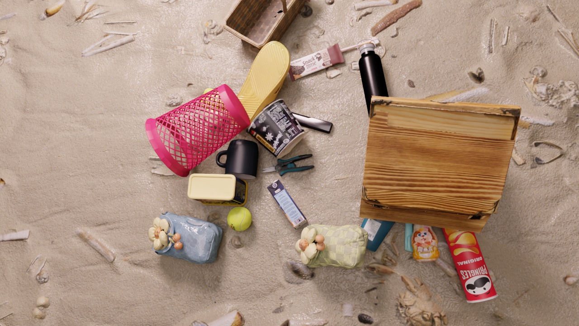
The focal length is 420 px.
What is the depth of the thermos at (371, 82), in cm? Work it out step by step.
Edge pixels: (358, 46), (370, 108)
True size across the view: about 16.9 cm
Size in pixels = sqrt((370 - 358)^2 + (108 - 46)^2) = 63 px
Distance = focal length * true size / size in pixels = 420 * 16.9 / 63 = 112.7 cm
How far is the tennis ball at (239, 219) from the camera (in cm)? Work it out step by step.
Edge pixels: (226, 218), (252, 218)
True size across the view: about 6.7 cm
Size in pixels = 252 - 226 = 26 px
Distance = focal length * true size / size in pixels = 420 * 6.7 / 26 = 108.2 cm
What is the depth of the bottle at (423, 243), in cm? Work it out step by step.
Edge pixels: (425, 225), (425, 261)
True size across the view: about 8.9 cm
Size in pixels = 261 - 225 = 36 px
Distance = focal length * true size / size in pixels = 420 * 8.9 / 36 = 103.8 cm
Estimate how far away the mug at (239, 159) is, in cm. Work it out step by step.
Edge pixels: (215, 158), (258, 158)
True size across the view: about 11.7 cm
Size in pixels = 258 - 215 = 43 px
Distance = focal length * true size / size in pixels = 420 * 11.7 / 43 = 114.3 cm
